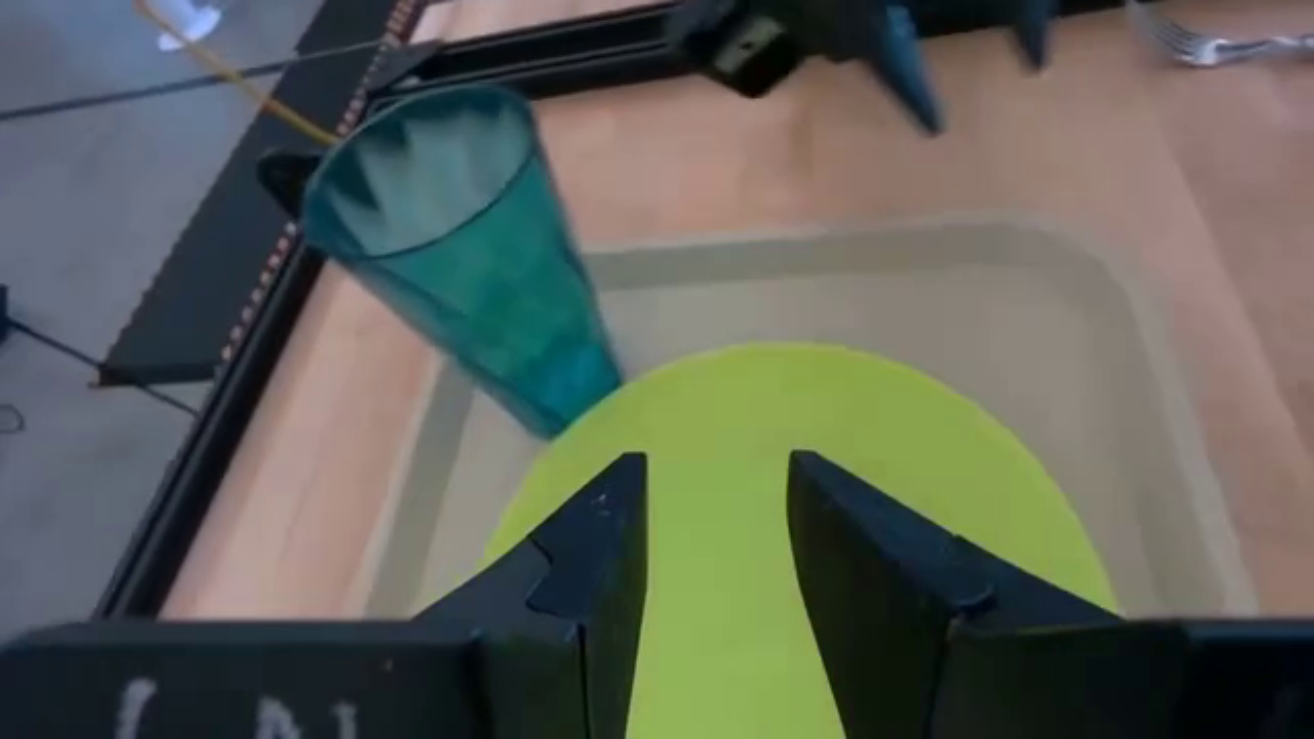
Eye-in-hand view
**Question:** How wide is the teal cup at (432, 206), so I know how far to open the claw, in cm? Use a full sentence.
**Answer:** The width across the teal cup at (432, 206) works out to 7.7 cm.

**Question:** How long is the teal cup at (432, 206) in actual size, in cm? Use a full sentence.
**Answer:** A ruler laid along the teal cup at (432, 206) would read about 12.8 cm.

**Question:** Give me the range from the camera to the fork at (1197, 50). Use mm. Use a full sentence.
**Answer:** The camera is separated from the fork at (1197, 50) by 377 mm.

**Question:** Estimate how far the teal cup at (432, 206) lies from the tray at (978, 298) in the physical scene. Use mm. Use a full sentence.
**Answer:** Measured point to point, the tray at (978, 298) and the teal cup at (432, 206) are 258 mm apart.

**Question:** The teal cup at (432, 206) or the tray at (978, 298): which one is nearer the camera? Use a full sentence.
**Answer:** The teal cup at (432, 206) and the tray at (978, 298) differ in depth, and the closer of them is the teal cup.

